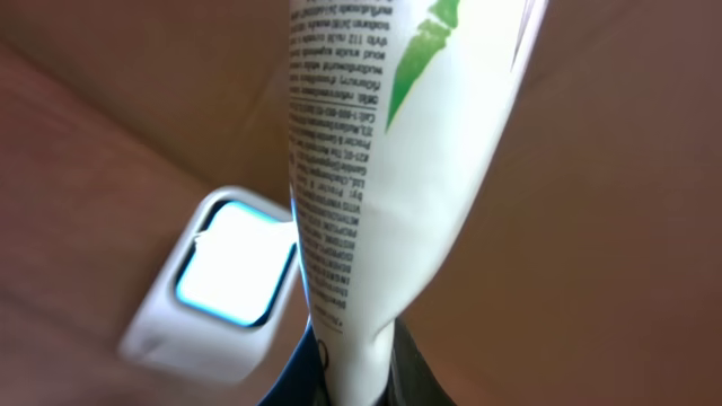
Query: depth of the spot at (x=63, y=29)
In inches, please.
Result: 13.0 inches, roughly.
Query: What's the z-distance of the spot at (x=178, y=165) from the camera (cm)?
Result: Looks like 37.6 centimetres.
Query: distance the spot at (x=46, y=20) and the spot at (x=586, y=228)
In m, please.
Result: Best guess: 0.504 metres.
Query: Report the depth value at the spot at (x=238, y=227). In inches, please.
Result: It's roughly 10.9 inches from the lens.
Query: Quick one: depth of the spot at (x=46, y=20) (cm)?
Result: Looks like 33.0 centimetres.
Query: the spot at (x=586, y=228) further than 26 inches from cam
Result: no
